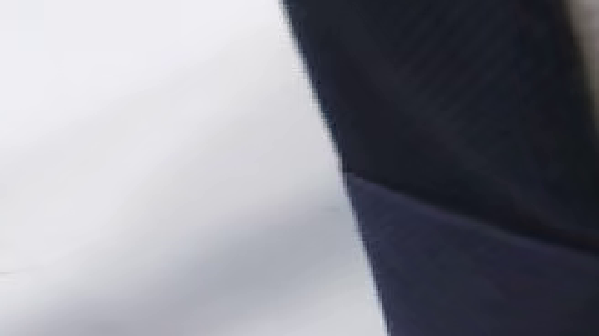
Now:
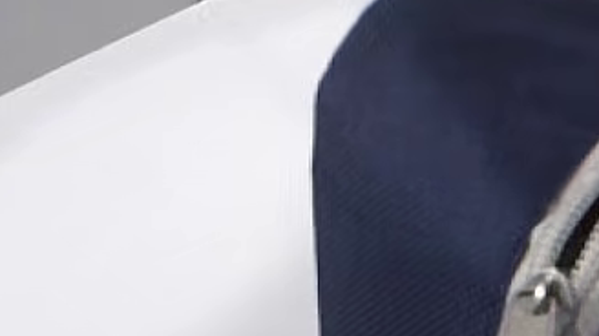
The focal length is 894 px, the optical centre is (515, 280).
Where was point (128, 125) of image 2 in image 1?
out of view
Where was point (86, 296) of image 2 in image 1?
out of view
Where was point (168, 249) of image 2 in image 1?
out of view
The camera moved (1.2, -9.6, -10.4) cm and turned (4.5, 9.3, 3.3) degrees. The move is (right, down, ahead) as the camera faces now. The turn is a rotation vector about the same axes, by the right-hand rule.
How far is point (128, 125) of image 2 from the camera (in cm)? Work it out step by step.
Same point in image 1: out of view, so can't triangulate
Estimated depth ≈ 59.6 cm
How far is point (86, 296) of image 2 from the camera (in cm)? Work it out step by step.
Same point in image 1: out of view, so can't triangulate
Estimated depth ≈ 47.3 cm
